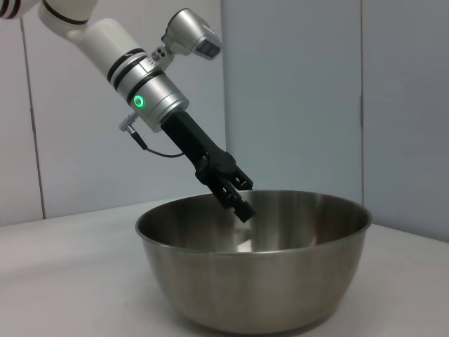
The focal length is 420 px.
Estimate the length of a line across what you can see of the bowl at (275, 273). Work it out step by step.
Physical size ≈ 16.2 cm
Edge pixels: (152, 266), (359, 257)
Size in the image = √((359 - 152)² + (266 - 257)²) = 207 px
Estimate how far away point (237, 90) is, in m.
0.912
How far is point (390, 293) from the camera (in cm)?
39.9
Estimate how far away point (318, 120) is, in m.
0.691
